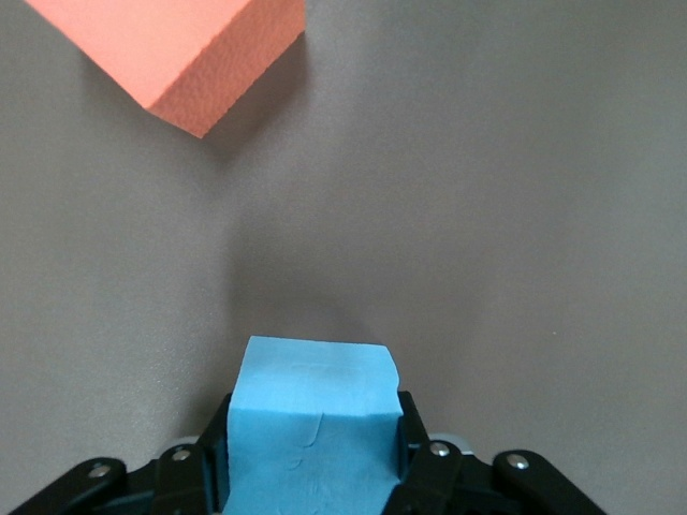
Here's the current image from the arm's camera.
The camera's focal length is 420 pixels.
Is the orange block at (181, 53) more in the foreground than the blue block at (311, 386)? Yes
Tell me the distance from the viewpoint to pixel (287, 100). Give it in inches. 6.5 in
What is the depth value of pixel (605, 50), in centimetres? 17.4 cm
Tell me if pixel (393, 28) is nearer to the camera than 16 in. Yes
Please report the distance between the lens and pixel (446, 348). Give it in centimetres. 19.0 cm
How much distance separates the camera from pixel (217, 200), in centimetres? 16.8 cm
